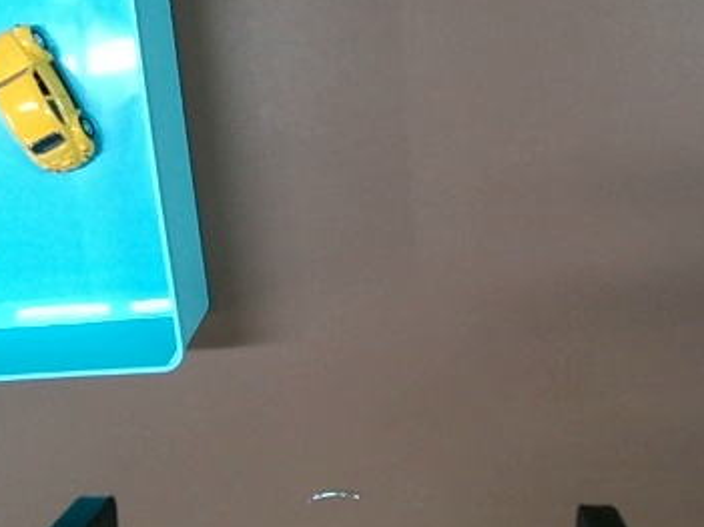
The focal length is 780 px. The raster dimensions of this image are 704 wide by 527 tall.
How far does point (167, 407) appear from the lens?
633 mm

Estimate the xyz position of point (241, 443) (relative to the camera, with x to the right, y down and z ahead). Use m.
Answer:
(-0.088, 0.145, 0.634)

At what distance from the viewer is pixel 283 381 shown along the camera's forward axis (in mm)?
619

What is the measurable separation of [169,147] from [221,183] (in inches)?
2.54

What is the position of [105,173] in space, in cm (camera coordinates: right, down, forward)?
(-18.6, -6.8, 59.8)

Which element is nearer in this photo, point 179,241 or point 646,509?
point 179,241

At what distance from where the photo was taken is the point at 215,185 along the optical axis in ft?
1.94

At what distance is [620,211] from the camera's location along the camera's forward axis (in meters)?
0.57

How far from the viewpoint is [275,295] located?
0.60 m

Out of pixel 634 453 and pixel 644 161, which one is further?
pixel 634 453

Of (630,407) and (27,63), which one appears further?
(630,407)

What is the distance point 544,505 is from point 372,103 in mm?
348

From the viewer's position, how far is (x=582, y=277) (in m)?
0.58

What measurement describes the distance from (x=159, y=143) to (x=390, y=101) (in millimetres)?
167

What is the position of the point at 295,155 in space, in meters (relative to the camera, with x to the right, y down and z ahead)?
(-0.041, -0.080, 0.580)

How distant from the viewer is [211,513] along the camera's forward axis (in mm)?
650

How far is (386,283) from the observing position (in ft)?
1.95

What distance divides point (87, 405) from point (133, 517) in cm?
10.4

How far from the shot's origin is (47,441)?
2.127ft

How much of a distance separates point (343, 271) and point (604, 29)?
0.26 meters

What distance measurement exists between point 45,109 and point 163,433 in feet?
0.88
